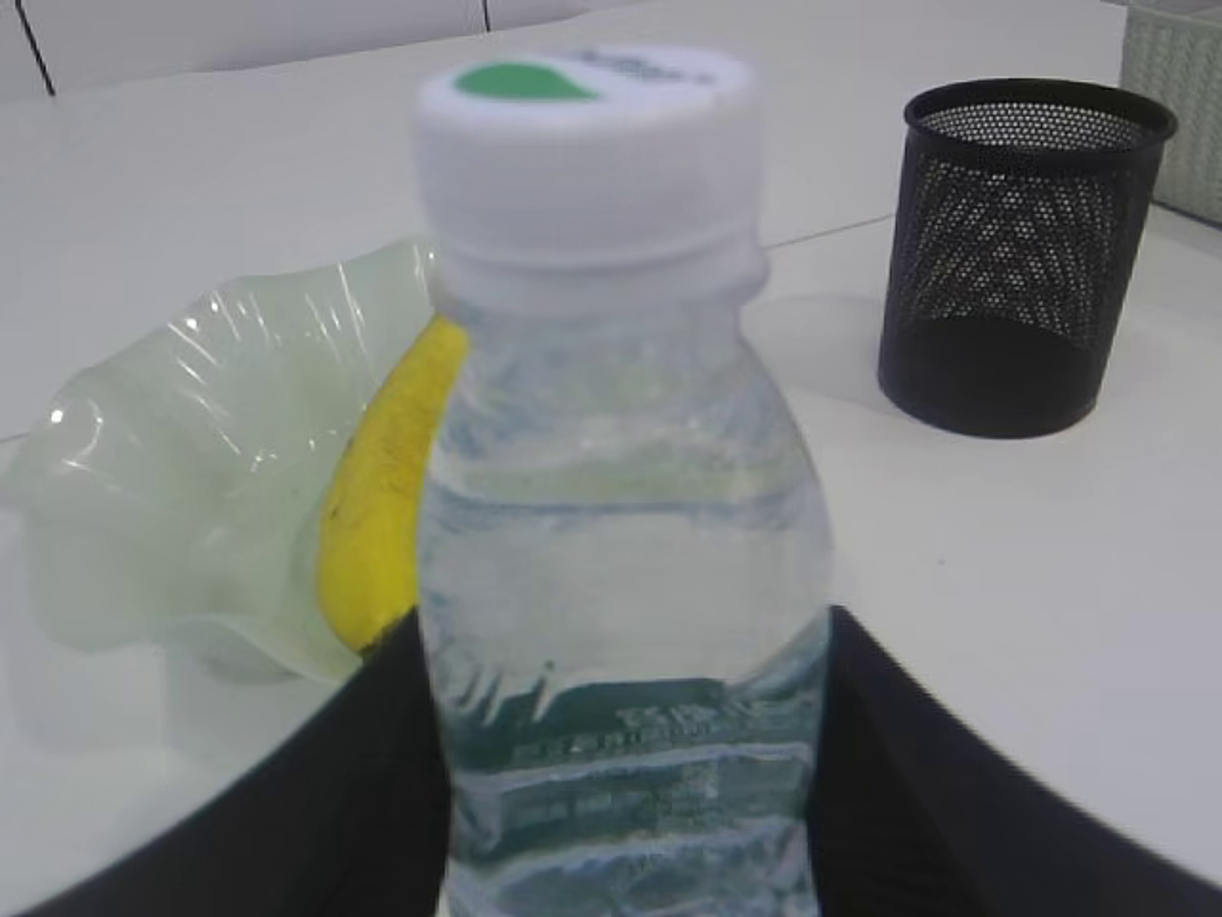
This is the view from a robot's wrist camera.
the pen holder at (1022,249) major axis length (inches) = 5.1
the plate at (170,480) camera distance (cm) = 29.9
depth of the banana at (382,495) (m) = 0.240
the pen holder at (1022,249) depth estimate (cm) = 29.9
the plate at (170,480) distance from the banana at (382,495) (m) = 0.100
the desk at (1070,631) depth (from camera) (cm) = 26.4
